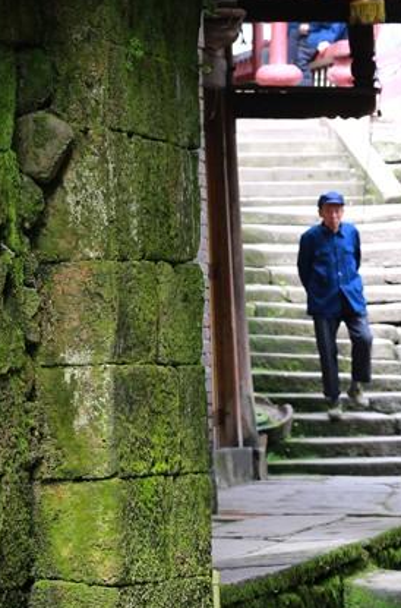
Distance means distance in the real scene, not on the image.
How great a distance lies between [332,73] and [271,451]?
12791 mm

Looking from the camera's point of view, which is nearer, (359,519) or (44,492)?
(44,492)

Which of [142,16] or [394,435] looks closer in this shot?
[142,16]

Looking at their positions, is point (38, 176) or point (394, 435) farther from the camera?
point (394, 435)

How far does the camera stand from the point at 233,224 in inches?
607

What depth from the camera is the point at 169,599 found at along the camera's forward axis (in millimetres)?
7571

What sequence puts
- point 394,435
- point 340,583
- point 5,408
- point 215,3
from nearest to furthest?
point 5,408 < point 340,583 < point 215,3 < point 394,435

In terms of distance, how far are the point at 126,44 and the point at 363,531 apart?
4.82 m

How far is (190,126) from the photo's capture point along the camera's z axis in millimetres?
7886

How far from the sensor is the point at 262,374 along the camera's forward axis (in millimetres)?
17618

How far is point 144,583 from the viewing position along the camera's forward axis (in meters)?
7.38

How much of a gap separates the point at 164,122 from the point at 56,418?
128cm

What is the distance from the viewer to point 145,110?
7.47 meters

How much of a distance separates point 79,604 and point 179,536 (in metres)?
0.61

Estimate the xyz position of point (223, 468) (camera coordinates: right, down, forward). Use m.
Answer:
(0.17, 1.22, 14.37)

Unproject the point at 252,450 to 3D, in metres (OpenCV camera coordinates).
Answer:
(0.40, 1.12, 14.72)

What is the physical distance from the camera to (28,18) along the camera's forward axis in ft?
23.9

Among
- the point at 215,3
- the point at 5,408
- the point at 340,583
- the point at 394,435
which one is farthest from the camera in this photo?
the point at 394,435

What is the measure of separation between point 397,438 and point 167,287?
885 cm

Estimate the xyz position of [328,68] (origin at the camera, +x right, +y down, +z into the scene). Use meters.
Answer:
(1.86, -3.42, 27.47)

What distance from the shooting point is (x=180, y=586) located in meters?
7.67

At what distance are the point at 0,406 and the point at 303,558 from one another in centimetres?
315

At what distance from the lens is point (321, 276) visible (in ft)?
53.7
